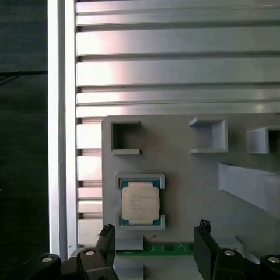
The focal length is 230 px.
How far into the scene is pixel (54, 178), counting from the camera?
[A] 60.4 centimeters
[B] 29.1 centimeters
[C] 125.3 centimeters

[B]

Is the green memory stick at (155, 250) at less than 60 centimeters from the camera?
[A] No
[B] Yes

[B]

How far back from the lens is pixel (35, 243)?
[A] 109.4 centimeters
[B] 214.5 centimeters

[A]

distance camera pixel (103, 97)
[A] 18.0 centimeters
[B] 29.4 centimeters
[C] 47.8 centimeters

[B]

